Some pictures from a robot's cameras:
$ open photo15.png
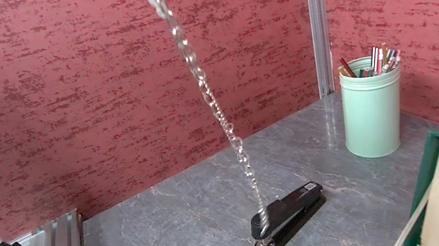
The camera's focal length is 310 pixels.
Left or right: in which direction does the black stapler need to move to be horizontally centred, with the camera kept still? left
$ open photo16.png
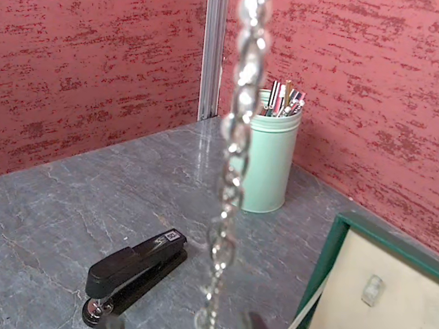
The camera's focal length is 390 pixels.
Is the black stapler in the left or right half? left
